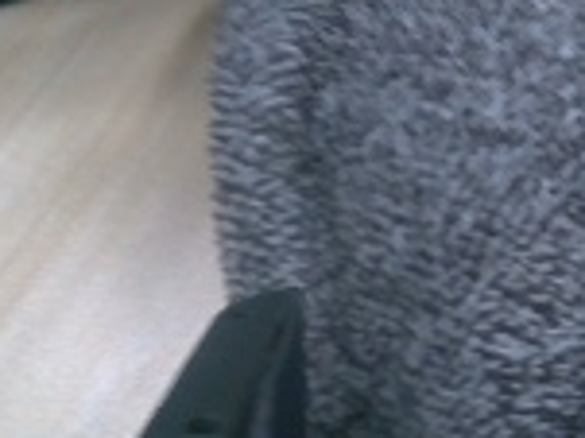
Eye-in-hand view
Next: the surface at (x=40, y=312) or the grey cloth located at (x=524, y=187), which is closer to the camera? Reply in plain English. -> The grey cloth located at (x=524, y=187), I think.
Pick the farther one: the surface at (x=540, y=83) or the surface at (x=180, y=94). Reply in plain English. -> The surface at (x=180, y=94) is the farther one.
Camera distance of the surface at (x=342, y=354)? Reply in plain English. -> Close to 10.2 cm.
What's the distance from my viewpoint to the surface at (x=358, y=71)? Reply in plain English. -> I'd estimate 13.0 cm.
